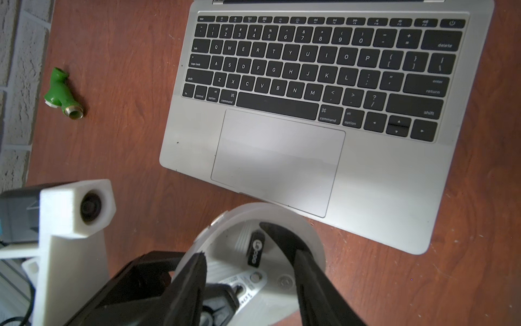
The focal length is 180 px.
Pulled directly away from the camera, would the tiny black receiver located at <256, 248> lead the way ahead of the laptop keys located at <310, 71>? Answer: no
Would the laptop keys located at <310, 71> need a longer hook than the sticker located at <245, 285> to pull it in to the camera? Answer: yes
